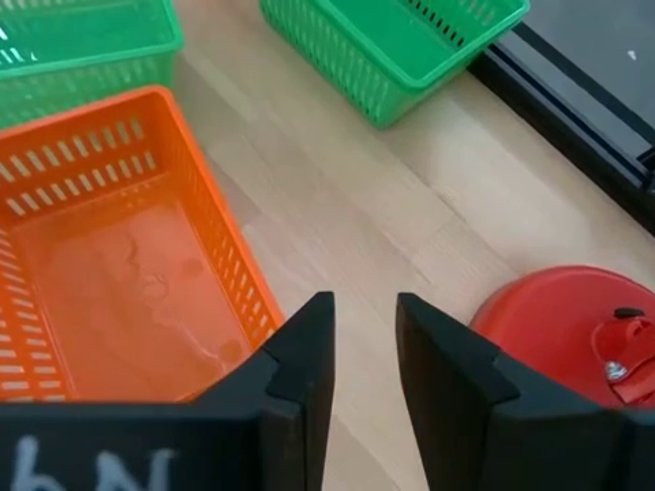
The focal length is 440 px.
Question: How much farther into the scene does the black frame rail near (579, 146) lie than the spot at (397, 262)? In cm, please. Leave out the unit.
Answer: 4.2

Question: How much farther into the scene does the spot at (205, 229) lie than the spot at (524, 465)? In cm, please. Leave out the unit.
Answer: 18.5

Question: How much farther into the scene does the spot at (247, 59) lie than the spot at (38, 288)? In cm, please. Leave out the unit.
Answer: 8.2

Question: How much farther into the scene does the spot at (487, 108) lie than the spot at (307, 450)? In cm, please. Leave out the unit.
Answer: 26.1

